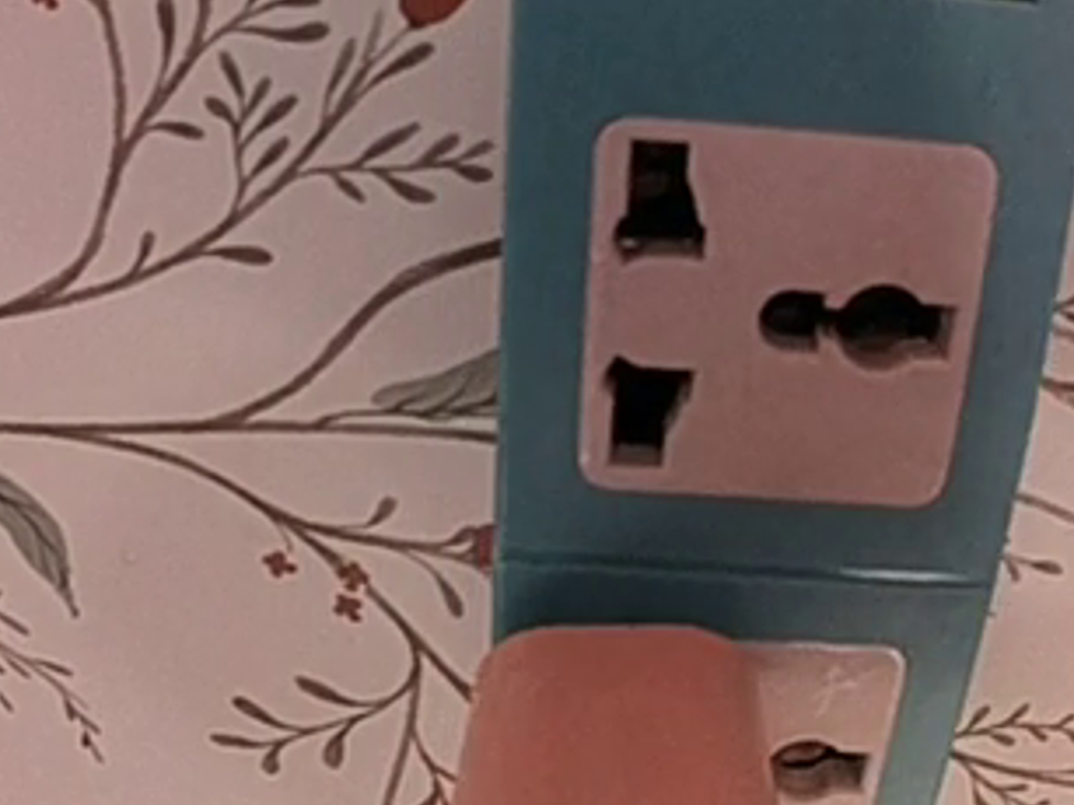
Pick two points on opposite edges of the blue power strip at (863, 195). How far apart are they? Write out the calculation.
Physical size ≈ 4.7 cm
Edge pixels: (509, 176), (1067, 207)
Size in the image = √((1067 − 509)² + (207 − 176)²) = 559 px
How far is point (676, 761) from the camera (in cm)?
8.9
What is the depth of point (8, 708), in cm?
16.0
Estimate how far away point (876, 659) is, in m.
0.109
